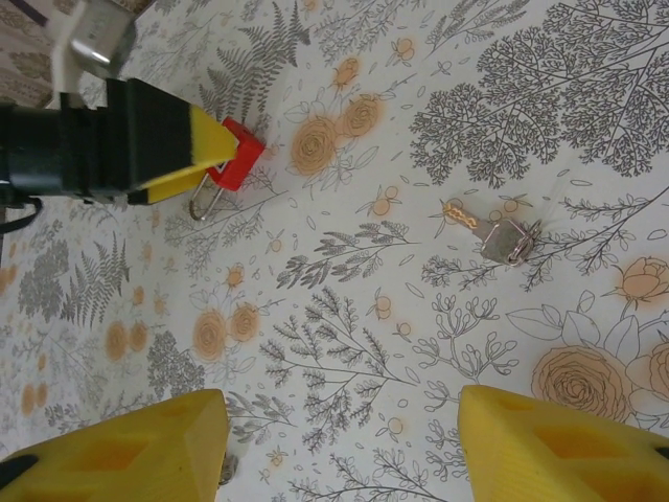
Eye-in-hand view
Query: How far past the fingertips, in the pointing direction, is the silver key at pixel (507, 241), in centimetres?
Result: Roughly 12.2 cm.
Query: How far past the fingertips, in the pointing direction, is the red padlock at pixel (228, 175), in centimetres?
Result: Roughly 25.1 cm.
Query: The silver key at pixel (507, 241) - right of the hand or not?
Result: Yes
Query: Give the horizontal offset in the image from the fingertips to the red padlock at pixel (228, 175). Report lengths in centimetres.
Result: 8.6 cm left to line up with the red padlock at pixel (228, 175).
